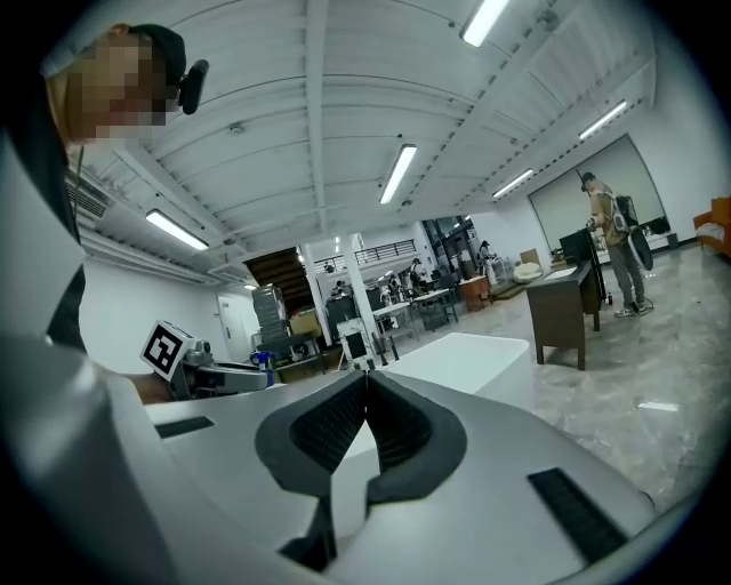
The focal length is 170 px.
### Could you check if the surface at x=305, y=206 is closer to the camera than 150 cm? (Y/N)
N

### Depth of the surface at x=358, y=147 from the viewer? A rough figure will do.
187 cm

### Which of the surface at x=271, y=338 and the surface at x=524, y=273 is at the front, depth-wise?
the surface at x=271, y=338

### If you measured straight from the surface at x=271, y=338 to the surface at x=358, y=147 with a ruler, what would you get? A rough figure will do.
382 cm

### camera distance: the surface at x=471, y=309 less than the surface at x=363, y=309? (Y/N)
N

